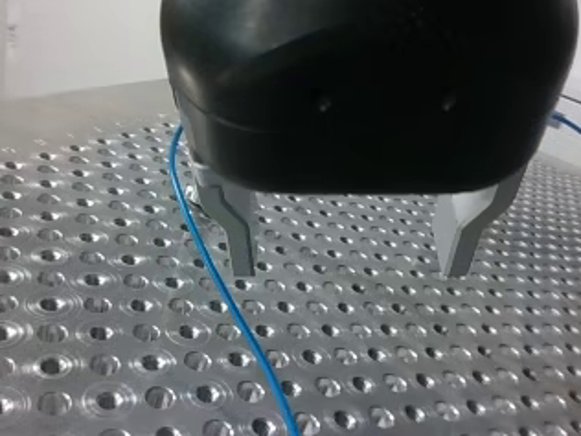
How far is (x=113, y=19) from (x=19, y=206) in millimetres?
1256

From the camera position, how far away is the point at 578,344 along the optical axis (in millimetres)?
267

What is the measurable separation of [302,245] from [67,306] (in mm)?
118

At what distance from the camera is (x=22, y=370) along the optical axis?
0.158 metres

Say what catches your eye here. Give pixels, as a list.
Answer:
- blue cable (234, 309)

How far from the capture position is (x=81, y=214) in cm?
23.9

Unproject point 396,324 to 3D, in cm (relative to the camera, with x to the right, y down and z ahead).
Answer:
(4.5, 4.5, 23.5)

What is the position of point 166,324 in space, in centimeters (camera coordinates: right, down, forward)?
(-4.3, 3.7, 19.2)

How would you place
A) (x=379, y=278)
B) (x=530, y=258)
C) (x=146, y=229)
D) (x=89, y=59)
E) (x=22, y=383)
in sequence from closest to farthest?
(x=22, y=383) → (x=146, y=229) → (x=379, y=278) → (x=530, y=258) → (x=89, y=59)

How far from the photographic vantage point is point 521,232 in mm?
384

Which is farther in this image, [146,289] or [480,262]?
[480,262]

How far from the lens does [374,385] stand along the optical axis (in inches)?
7.72

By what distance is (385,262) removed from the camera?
0.283 metres

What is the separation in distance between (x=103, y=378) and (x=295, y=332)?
2.95 inches

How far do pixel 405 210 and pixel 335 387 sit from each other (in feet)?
0.611

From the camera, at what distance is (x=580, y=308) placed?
1.006 ft

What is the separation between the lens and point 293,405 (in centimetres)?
17.6

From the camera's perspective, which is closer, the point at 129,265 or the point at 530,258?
the point at 129,265
